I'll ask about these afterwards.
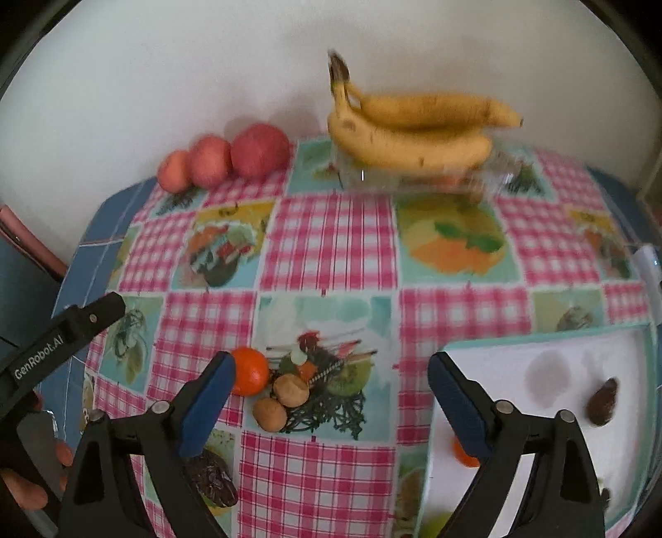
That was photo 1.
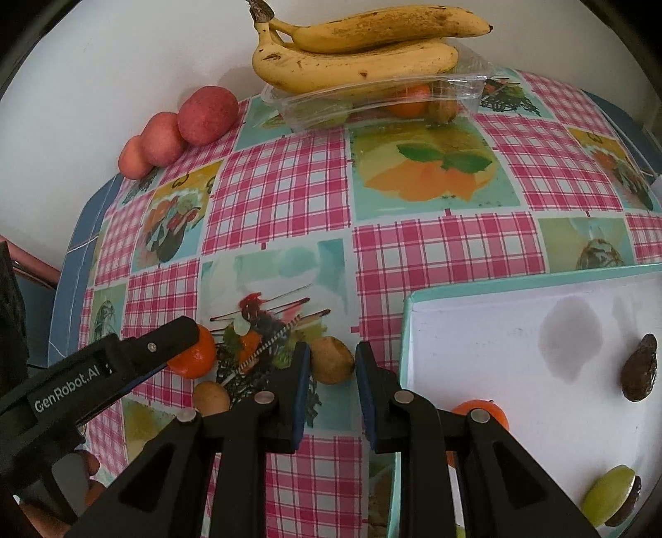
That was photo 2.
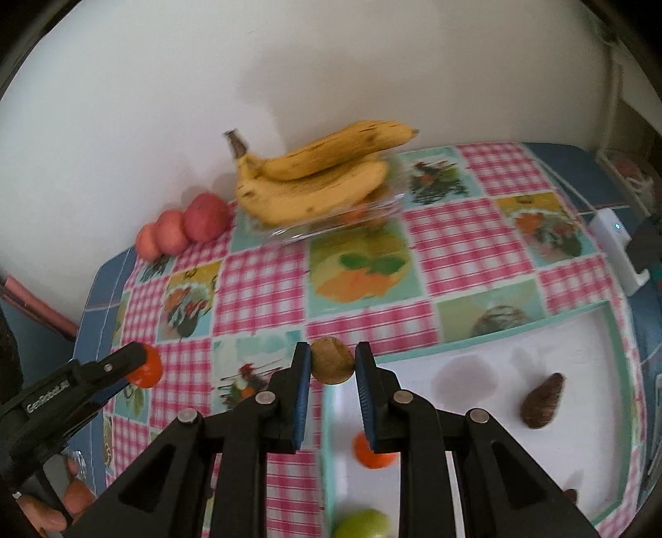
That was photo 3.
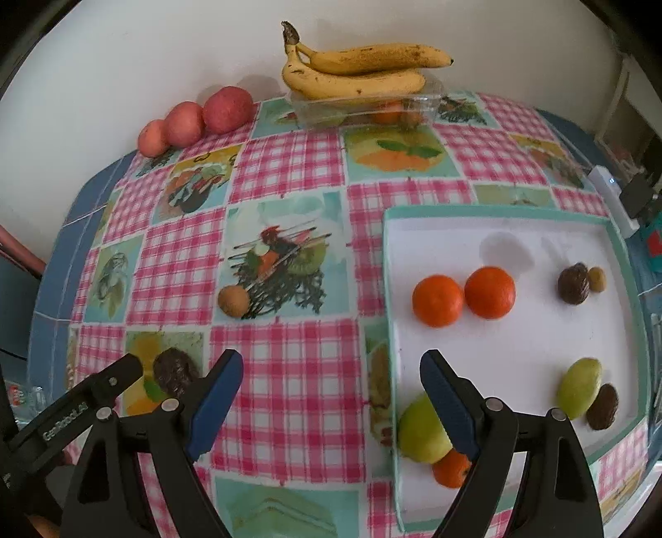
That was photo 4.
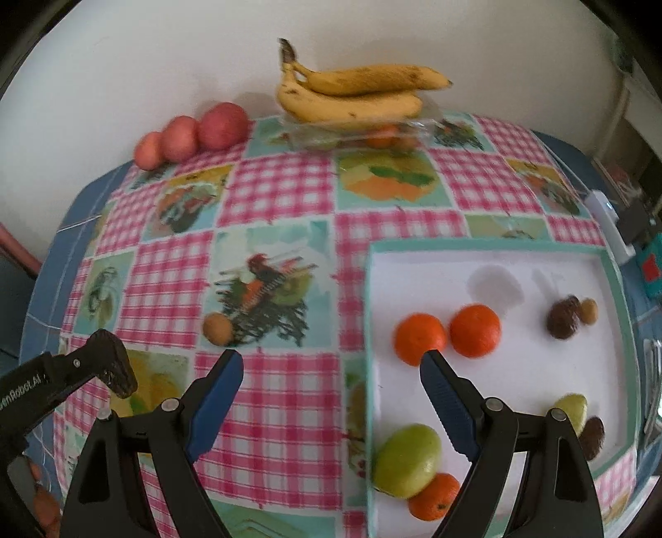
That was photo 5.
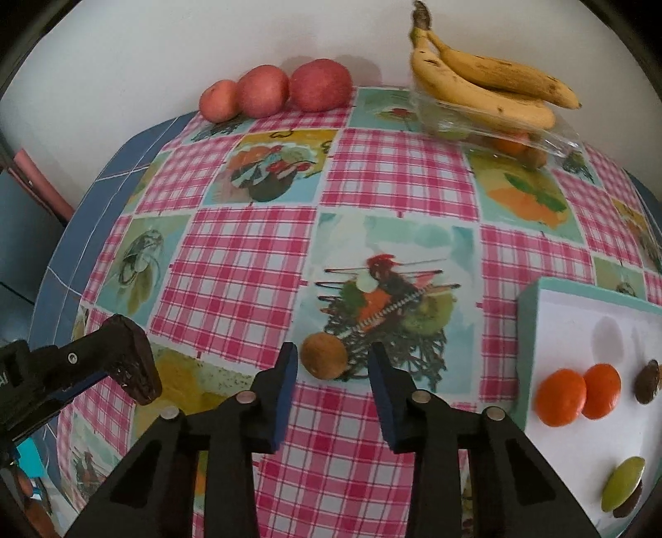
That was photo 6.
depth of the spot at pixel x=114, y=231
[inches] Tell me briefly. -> Roughly 9.4 inches from the viewpoint.
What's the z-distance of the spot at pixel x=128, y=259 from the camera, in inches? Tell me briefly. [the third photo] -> The camera is 18.3 inches from the spot at pixel x=128, y=259.
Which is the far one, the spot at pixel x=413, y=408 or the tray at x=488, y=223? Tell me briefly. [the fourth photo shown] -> It would be the tray at x=488, y=223.
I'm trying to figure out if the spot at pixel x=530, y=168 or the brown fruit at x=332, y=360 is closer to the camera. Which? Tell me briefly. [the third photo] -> The brown fruit at x=332, y=360 sits closer.
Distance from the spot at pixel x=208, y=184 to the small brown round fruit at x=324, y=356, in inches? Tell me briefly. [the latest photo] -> Somewhere around 8.3 inches.
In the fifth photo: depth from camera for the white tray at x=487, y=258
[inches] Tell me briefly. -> That's 7.6 inches.
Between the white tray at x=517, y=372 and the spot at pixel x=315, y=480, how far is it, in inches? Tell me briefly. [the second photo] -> Close to 5.2 inches.
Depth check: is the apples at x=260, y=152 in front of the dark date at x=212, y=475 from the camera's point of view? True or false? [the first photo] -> False
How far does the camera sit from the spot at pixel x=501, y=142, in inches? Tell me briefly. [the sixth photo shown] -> Maybe 7.2 inches.
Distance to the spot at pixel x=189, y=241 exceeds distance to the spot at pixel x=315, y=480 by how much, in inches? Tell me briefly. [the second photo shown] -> Roughly 3.1 inches.
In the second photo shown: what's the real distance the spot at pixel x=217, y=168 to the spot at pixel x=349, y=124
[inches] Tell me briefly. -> Straight line: 5.4 inches.
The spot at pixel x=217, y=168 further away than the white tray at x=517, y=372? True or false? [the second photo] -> True
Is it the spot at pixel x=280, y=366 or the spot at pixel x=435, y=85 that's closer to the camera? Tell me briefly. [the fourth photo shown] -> The spot at pixel x=280, y=366.
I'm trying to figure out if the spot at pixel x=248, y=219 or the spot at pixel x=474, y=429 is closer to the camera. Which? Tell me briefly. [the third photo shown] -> The spot at pixel x=474, y=429 sits closer.
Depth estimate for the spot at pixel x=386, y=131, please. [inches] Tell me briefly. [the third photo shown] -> Close to 8.8 inches.
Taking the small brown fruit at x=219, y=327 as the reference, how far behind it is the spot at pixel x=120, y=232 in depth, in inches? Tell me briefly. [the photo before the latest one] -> About 3.6 inches further away.
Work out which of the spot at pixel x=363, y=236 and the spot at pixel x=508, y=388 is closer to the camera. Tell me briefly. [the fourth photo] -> Going with the spot at pixel x=508, y=388.
